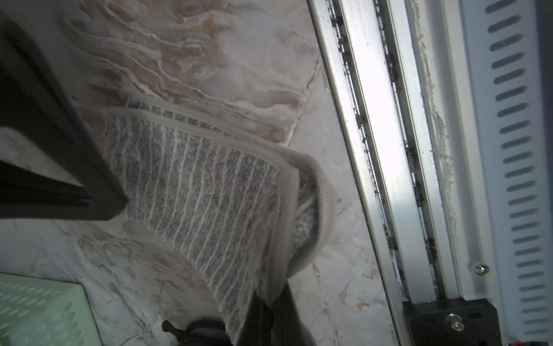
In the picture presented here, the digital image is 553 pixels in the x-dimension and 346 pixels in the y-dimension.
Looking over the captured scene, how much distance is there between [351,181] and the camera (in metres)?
0.171

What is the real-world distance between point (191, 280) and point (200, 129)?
0.535ft

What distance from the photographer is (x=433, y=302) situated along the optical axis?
183 mm

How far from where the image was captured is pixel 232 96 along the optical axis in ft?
0.558

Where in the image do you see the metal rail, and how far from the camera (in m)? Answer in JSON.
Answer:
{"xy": [374, 150], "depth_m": 0.162}

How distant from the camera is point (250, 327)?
64mm

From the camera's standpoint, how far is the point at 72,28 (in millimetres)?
180

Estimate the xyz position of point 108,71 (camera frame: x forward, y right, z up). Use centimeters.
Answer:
(18.4, -15.7, 9.6)

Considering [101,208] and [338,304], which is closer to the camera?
[101,208]

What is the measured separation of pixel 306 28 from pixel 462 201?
0.590 feet

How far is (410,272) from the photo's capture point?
18.1 centimetres

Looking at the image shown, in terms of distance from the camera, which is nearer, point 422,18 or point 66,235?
point 422,18

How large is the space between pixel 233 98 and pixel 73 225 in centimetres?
25.1

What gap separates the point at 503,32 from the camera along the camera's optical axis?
130 mm

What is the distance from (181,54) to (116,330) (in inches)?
13.60

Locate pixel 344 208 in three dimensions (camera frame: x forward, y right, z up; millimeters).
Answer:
(177, 65, -25)

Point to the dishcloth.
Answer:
(203,191)

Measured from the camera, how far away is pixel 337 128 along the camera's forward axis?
0.163 m
